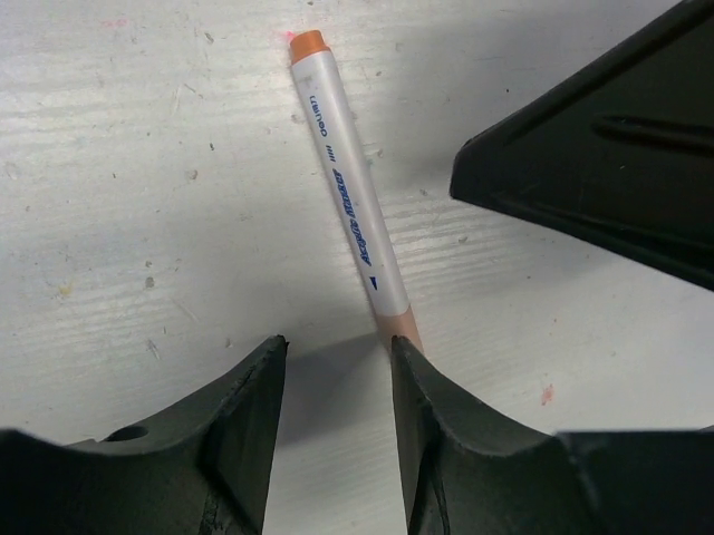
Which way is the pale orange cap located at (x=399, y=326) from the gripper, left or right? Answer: right
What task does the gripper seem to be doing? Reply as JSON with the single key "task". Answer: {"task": "reaching for a pen to pick it up"}
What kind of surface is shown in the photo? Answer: It is a flat, whitish surface with scuffs, specks and a few coloured marks.
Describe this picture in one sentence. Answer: A white pen or marker with orange ends and blue lettering lies on a scuffed whitish surface, with black gripper fingers close to it.
